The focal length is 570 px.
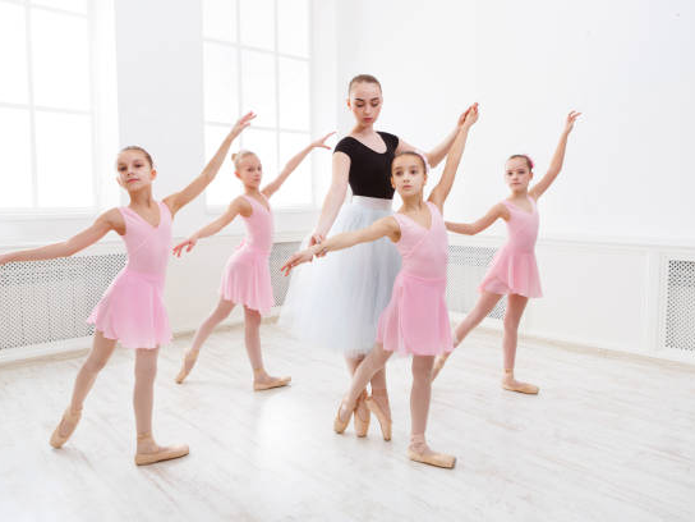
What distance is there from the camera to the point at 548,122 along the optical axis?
11.9 feet

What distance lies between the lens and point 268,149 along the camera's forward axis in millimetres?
4575

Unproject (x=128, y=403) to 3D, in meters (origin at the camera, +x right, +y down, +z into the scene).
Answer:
(-0.98, 0.64, 2.57)

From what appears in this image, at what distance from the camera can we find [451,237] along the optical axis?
4038 millimetres

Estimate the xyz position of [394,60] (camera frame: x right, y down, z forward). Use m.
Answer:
(0.36, -1.55, 4.46)

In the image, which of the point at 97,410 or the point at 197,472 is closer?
the point at 197,472

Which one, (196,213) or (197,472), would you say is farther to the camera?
(196,213)

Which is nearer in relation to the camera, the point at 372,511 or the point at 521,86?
the point at 372,511

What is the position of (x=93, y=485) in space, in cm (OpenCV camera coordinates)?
(-81, 72, 184)

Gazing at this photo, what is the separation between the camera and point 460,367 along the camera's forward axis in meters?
3.12

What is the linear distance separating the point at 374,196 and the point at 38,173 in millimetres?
2389

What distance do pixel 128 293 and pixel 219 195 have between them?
2425 mm

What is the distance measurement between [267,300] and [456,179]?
1976 mm

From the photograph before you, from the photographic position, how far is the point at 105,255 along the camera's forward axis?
342 centimetres

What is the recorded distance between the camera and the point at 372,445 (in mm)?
2143

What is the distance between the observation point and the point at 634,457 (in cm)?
204

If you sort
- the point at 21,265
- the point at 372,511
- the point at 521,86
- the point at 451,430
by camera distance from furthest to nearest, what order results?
the point at 521,86
the point at 21,265
the point at 451,430
the point at 372,511

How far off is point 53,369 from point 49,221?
0.86 meters

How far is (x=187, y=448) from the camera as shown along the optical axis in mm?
2052

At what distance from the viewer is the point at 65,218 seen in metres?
3.40

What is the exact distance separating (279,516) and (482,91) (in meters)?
3.18

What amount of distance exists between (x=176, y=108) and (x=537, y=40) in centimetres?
234

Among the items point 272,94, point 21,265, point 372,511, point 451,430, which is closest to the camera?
point 372,511
